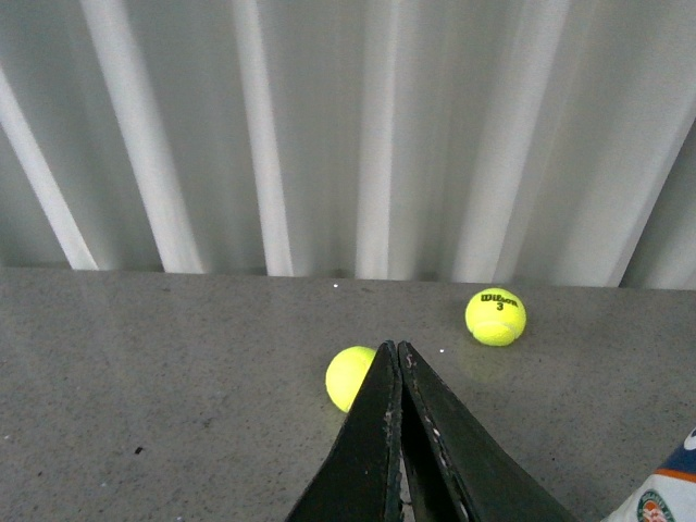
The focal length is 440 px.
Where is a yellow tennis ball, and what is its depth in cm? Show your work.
Pixel: (496, 315)
Edge pixels: (465, 317), (525, 317)
Apparent size = 525 − 465 = 60 px
Physical size ≈ 6.8 cm
Depth = focal length × physical size ÷ apparent size = 440 × 6.8 ÷ 60 = 49.9 cm
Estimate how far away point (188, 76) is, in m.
0.49
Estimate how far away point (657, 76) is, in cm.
47.2
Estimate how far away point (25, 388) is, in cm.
46.0
